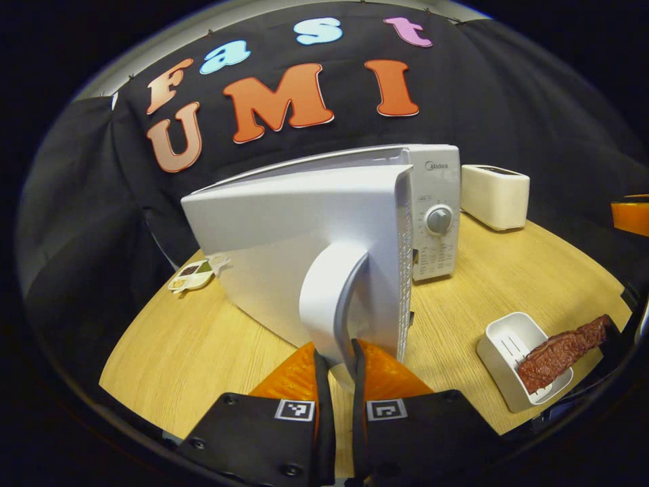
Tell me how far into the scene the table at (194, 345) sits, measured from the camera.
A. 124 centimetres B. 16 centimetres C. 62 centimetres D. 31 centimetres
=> D.
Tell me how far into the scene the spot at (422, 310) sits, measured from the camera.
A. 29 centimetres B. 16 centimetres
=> A.
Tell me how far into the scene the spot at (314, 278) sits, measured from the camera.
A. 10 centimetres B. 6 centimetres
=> A.
